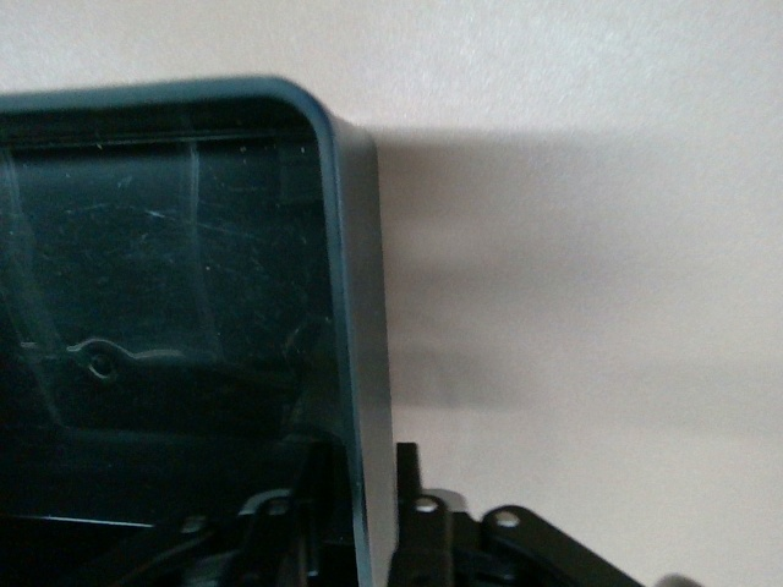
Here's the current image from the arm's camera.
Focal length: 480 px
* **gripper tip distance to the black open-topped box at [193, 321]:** 10.0 cm
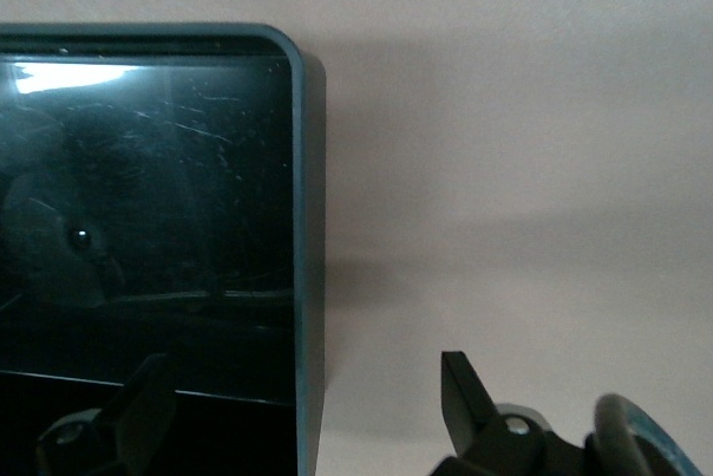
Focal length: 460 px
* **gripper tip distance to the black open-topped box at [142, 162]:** 16.7 cm
